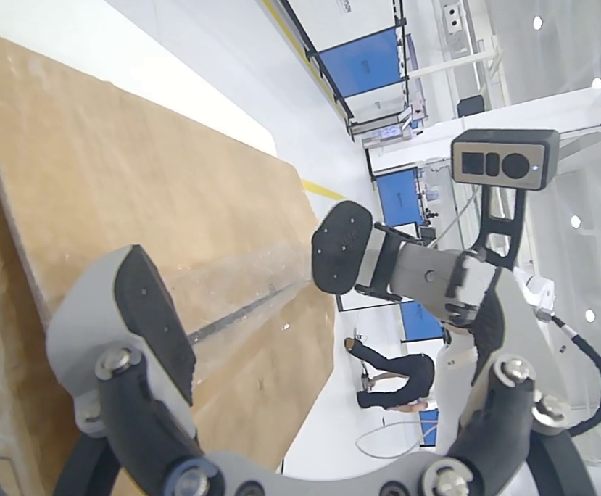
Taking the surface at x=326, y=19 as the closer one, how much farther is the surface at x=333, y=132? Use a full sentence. Along the optical axis, the surface at x=333, y=132 is offset behind the surface at x=326, y=19 by 116cm.
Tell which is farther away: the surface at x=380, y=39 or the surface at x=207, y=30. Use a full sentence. Of the surface at x=380, y=39 and the surface at x=207, y=30, the camera is farther from the surface at x=380, y=39.
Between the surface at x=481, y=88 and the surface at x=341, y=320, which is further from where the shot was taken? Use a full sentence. For the surface at x=341, y=320 versus the surface at x=481, y=88, the deeper object is the surface at x=481, y=88.
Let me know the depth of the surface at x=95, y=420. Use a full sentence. Seen from the camera, the surface at x=95, y=420 lies at a depth of 8cm.
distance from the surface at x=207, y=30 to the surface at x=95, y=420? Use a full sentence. In the real scene, the surface at x=207, y=30 and the surface at x=95, y=420 are separated by 223cm, point to point.
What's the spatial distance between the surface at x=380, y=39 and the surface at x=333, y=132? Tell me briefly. Straight-line distance, the surface at x=380, y=39 to the surface at x=333, y=132: 117cm.
